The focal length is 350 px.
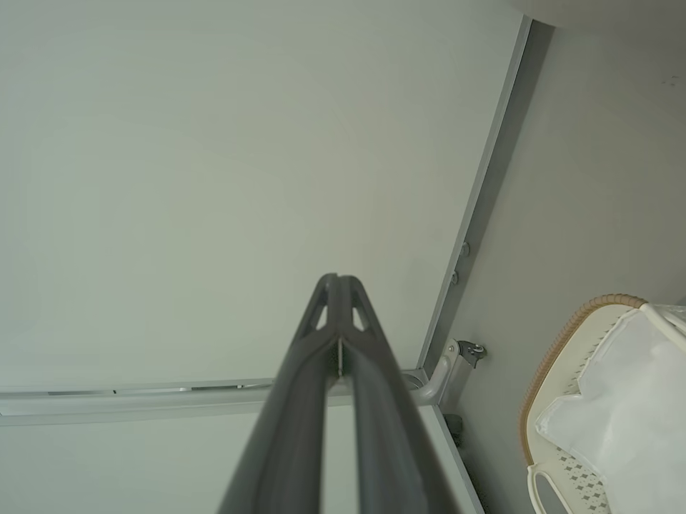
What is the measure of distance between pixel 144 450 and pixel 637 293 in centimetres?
102.8

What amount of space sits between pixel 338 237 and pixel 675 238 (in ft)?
1.893

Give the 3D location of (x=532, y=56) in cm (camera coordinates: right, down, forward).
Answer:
(36.8, -39.0, 70.6)

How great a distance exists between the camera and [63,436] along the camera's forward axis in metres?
0.778

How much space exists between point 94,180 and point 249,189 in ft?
0.960

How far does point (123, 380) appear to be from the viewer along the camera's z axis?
0.937 metres

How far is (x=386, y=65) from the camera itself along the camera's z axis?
65.5 cm

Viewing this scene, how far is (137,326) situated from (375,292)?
61.3cm

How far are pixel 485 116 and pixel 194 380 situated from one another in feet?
3.229

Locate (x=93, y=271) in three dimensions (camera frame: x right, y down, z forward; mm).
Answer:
(-553, 31, 748)

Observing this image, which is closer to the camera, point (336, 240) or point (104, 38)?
point (104, 38)

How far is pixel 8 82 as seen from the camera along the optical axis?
1.798ft

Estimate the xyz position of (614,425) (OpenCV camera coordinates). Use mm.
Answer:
(376, 232, 465)

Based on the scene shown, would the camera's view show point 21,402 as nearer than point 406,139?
No

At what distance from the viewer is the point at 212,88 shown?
0.626m

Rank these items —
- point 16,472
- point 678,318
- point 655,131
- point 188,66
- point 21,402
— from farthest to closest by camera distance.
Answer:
point 21,402, point 16,472, point 188,66, point 655,131, point 678,318

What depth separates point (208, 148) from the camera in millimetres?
672

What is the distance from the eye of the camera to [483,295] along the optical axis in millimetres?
899

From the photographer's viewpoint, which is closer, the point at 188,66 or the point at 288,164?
the point at 188,66

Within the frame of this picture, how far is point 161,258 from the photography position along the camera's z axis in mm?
765

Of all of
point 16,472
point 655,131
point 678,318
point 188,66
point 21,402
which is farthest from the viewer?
point 21,402

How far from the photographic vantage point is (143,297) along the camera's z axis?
0.805m

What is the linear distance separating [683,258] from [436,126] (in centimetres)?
45.6
